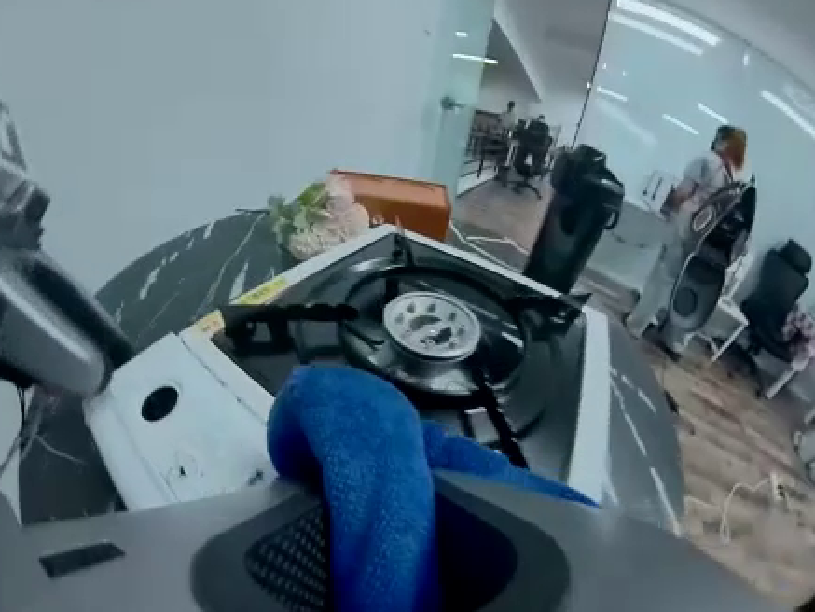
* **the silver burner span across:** 0.067 metres.
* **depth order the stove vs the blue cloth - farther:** The stove.
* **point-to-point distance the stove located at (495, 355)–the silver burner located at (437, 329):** 0.042 metres.
